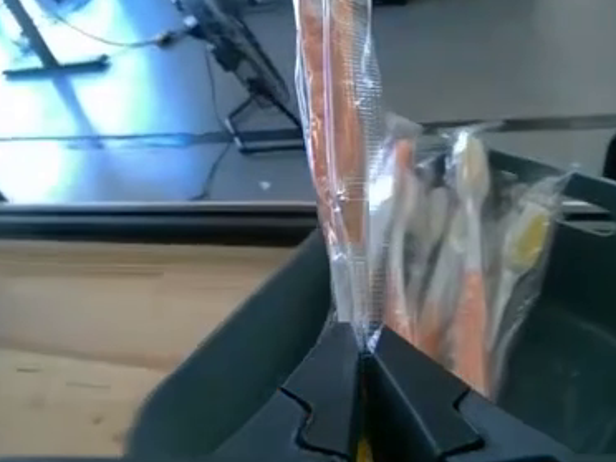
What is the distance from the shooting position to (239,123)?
7.004 ft

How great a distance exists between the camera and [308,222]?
1.117 ft

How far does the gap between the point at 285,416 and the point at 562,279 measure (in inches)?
8.37

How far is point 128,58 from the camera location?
2.916m

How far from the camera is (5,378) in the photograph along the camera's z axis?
0.326 m

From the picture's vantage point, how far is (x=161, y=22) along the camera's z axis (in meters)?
3.124

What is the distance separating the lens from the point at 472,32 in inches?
89.75

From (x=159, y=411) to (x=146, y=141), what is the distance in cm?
219.0

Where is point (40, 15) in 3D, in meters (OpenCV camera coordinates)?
(-1.757, -1.413, 3.562)

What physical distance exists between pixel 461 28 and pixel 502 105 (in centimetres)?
62.5

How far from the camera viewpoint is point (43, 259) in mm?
403

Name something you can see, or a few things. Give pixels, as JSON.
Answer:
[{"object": "wrapped orange toothbrush", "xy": [335, 134]}]

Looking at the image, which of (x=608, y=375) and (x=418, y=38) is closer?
(x=608, y=375)

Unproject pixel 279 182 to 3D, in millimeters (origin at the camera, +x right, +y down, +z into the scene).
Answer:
(-97, -161, 1821)

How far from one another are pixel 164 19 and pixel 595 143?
248.9 cm

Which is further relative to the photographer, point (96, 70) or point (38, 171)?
point (96, 70)

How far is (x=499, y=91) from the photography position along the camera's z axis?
1.921 m

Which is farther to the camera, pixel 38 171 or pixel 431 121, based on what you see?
pixel 38 171
